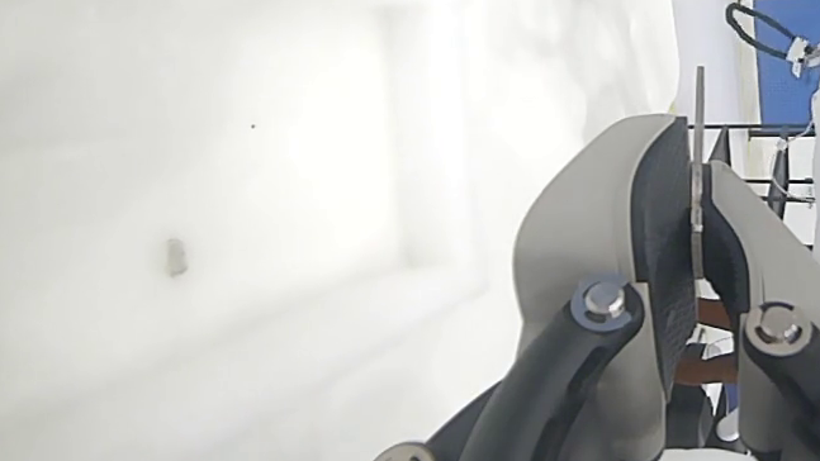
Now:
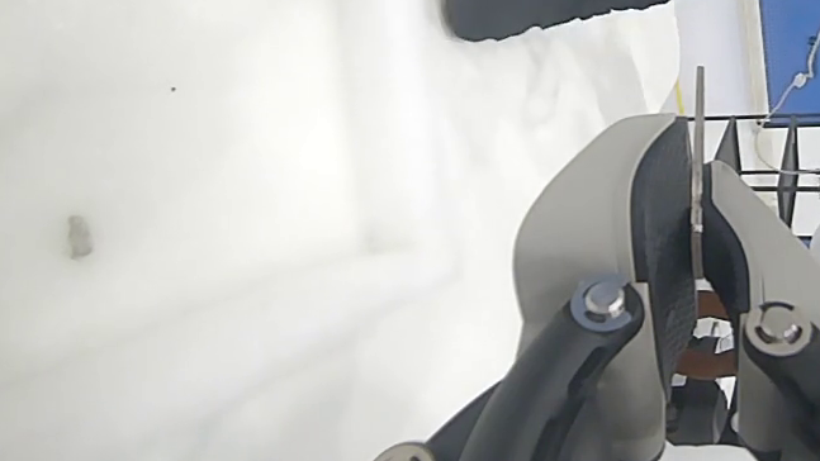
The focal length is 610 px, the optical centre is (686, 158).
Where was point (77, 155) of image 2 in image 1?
[177, 187]
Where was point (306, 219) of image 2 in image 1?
[355, 238]
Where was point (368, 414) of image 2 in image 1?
[398, 413]
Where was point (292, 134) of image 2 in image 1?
[346, 163]
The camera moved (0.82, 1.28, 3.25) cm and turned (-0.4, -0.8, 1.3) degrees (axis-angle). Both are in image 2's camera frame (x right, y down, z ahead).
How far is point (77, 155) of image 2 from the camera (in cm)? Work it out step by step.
In image 1: (177, 187)
Lens distortion: too large to triangulate
Estimated depth: about 16.2 cm
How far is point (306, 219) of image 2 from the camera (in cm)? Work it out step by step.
In image 1: (355, 238)
Lens distortion: too large to triangulate
Estimated depth: about 23.3 cm
